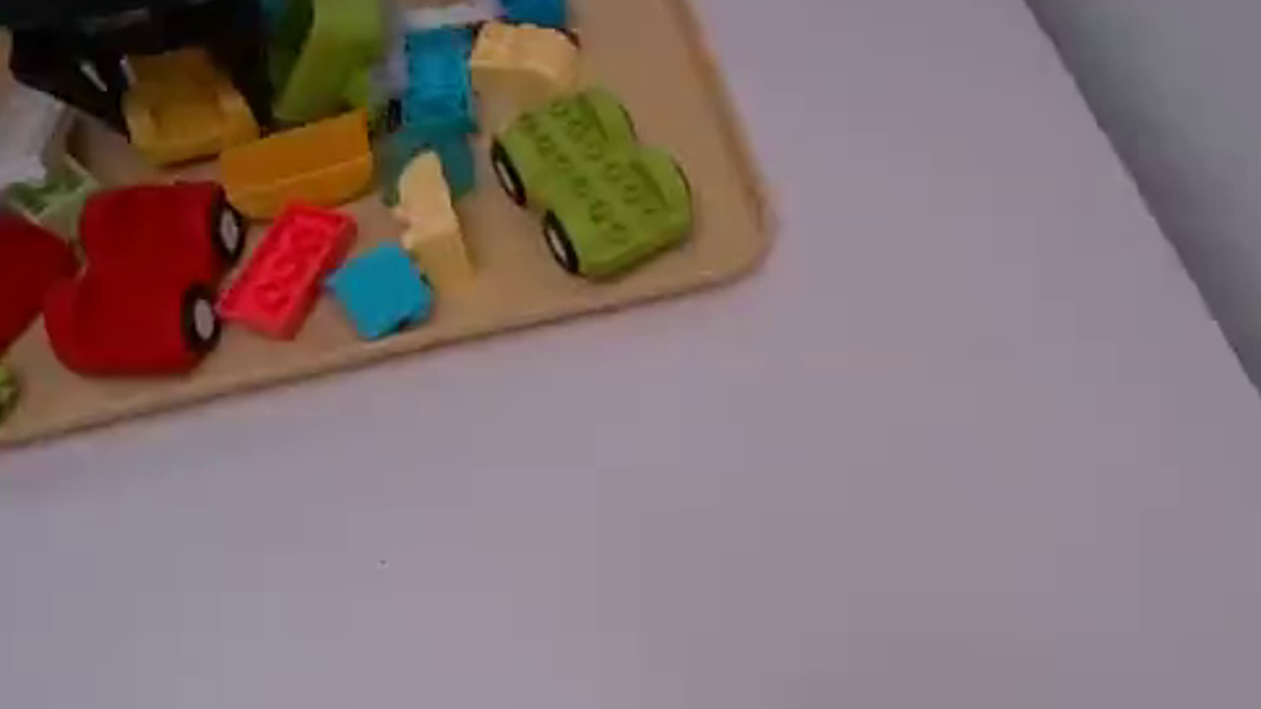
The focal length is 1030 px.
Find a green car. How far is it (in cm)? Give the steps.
Position in the image: (613, 196)
Edge pixels: (543, 221), (644, 147)
Apparent size = √((644 - 543)² + (221 - 147)²) = 125 px
Actual size ≈ 5.6 cm
Depth = focal length · actual size / apparent size = 1030 · 5.6 / 125 = 46.1 cm
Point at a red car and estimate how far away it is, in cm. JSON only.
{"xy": [139, 314], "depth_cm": 40.8}
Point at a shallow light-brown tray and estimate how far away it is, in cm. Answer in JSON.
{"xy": [642, 40], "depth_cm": 51.5}
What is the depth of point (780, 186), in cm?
46.6
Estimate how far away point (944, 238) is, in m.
0.448
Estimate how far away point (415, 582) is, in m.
0.376
